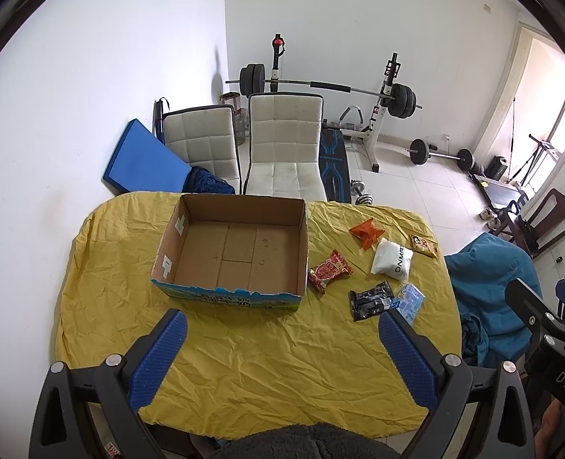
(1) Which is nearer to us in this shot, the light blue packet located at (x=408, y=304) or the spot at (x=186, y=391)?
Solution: the spot at (x=186, y=391)
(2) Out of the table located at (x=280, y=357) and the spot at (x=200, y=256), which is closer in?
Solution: the table located at (x=280, y=357)
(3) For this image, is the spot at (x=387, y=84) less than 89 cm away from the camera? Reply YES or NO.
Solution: NO
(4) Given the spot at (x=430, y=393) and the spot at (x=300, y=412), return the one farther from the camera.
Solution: the spot at (x=300, y=412)
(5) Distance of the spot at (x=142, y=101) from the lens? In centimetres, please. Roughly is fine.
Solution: about 82 cm
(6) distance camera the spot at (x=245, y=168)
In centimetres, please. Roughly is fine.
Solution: about 140 cm
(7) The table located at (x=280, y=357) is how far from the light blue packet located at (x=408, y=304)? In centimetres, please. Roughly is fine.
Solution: about 34 cm
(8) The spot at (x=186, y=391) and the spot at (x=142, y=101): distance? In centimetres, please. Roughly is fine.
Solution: about 112 cm
